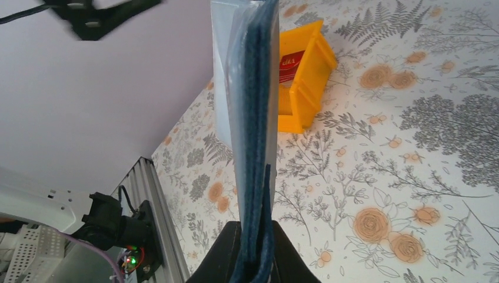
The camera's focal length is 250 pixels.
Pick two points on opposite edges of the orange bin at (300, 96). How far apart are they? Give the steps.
Physical span ≈ 17.4 cm
Edges: (306, 128), (308, 24)
Span in the image = sqrt((308 - 306)^2 + (128 - 24)^2) = 104 px
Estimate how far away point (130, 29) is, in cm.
64.0
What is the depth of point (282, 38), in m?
0.46
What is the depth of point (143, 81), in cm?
70.8
